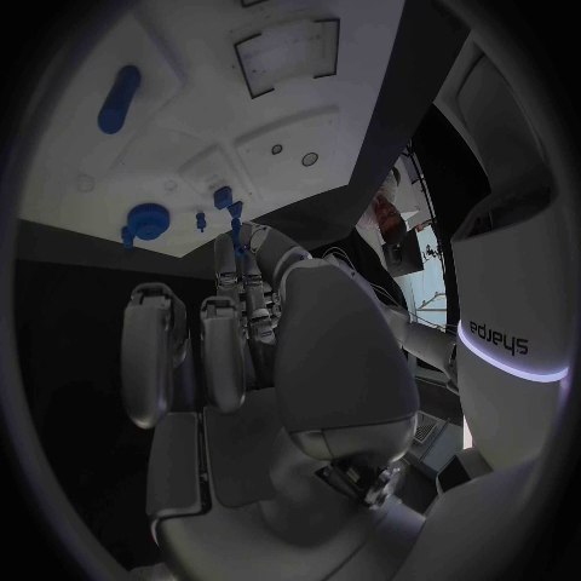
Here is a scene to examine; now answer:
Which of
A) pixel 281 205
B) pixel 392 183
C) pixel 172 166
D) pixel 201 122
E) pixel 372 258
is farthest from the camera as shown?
pixel 372 258

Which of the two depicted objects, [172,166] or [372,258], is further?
[372,258]

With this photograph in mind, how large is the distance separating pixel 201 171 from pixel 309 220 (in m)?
0.302

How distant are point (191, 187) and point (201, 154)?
4.4 cm

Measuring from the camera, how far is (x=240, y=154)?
0.500 feet

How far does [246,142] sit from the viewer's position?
0.141 meters

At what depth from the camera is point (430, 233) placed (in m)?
2.619

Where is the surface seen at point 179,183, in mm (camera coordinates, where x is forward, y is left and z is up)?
(152, 126, 101)

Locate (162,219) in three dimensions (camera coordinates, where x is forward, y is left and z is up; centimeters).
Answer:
(17.5, 16.7, 7.6)

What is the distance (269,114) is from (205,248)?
0.288m

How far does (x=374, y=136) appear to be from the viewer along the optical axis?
17.0cm

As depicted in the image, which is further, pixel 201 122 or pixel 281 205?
pixel 281 205

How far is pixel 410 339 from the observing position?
1.619 ft

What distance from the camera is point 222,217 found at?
0.254 meters

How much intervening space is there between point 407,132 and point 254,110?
0.752 ft

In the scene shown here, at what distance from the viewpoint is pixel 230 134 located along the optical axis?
128mm

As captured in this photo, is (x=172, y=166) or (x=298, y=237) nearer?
(x=172, y=166)

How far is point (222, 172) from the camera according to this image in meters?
0.167

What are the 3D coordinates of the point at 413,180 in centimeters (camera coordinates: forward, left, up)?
(197.2, -209.9, 144.2)

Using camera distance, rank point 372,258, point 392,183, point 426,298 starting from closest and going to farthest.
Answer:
1. point 392,183
2. point 372,258
3. point 426,298

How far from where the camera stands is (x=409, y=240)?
1.455 meters

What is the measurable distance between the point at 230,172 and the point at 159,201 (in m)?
0.098

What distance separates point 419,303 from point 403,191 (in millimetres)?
2820
